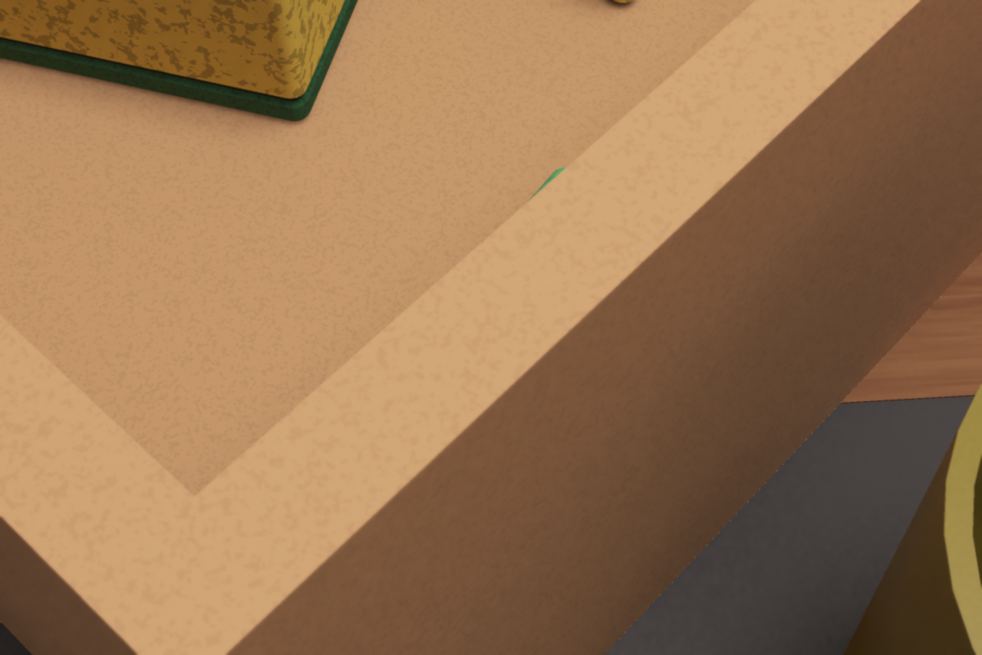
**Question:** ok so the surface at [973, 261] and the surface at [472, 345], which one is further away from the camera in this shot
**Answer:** the surface at [973, 261]

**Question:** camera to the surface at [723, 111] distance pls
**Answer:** 0.171 meters

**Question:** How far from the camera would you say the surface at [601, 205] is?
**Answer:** 0.165 meters

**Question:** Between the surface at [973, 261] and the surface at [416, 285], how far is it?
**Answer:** 0.105 meters

